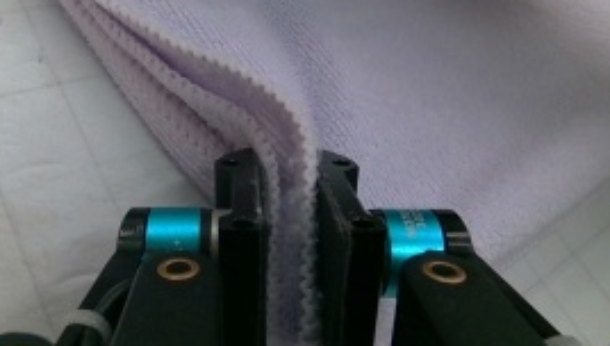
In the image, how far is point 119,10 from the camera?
9.2cm

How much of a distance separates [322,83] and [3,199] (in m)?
0.081

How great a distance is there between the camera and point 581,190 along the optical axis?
175 mm

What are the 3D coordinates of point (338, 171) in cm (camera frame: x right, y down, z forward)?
(0.6, 0.0, 9.2)

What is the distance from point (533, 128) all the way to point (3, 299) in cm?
16.5

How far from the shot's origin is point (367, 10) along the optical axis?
0.167m

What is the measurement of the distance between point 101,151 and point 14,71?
0.092 ft

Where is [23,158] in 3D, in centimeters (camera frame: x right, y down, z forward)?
(-5.9, -0.3, 9.6)

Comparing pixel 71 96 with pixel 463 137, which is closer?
pixel 71 96

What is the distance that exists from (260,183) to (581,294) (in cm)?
11.3

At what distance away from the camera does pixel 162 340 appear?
0.177 feet

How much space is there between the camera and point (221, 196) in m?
0.084

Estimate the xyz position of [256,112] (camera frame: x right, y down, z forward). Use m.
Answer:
(-0.009, -0.011, 0.092)

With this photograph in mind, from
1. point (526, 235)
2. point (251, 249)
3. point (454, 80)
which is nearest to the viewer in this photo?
point (251, 249)

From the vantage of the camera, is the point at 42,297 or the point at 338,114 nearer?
the point at 42,297

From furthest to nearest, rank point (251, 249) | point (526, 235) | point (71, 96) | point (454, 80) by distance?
point (454, 80) → point (526, 235) → point (71, 96) → point (251, 249)

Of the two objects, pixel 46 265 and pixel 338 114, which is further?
pixel 338 114

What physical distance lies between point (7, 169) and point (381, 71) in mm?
104

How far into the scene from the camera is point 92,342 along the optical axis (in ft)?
0.191

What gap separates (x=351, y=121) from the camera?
129 mm

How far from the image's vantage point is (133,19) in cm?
9.2

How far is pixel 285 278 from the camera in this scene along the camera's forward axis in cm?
8.6
